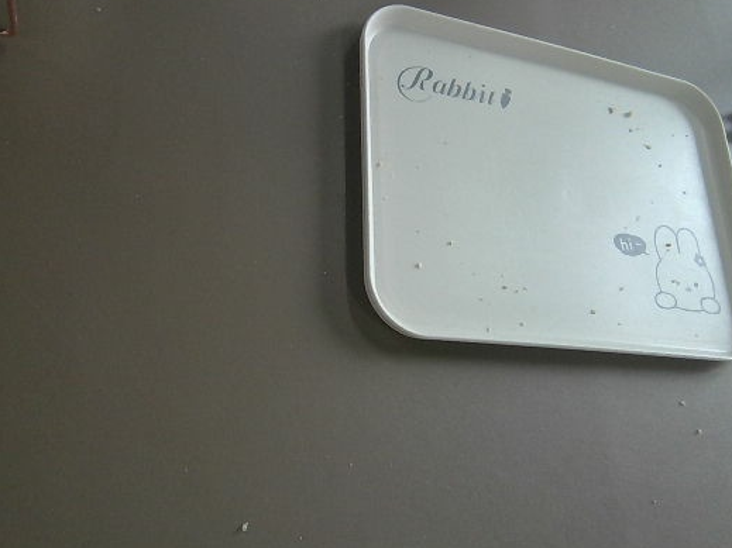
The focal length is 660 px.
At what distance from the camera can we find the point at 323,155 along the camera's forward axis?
1.264 feet

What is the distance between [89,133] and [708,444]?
1.384ft

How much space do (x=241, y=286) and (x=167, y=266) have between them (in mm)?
39

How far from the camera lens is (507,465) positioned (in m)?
0.373

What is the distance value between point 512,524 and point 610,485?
0.242ft

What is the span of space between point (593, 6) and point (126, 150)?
387 mm

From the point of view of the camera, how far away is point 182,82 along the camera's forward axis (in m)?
0.362

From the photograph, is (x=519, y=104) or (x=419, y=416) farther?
(x=519, y=104)

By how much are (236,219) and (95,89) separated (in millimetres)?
101

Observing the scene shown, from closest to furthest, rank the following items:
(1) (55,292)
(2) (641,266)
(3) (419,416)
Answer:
(1) (55,292), (3) (419,416), (2) (641,266)

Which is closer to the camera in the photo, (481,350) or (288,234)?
(288,234)

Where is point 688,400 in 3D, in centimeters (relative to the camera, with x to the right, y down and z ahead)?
(21.2, 8.3, 44.2)

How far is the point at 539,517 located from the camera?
1.220ft

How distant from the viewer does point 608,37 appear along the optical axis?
20.53 inches

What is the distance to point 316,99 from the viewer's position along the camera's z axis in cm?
39.5

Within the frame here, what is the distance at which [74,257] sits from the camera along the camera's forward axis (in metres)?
0.311

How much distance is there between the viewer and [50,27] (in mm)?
340

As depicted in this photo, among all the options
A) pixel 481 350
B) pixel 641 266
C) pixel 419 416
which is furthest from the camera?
pixel 641 266

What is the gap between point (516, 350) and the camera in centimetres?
39.9

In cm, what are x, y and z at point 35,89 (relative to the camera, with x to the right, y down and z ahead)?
(-16.9, -9.5, 32.8)

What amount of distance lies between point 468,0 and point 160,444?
14.39 inches

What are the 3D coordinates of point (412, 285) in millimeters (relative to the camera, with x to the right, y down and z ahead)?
(27, 7, 382)
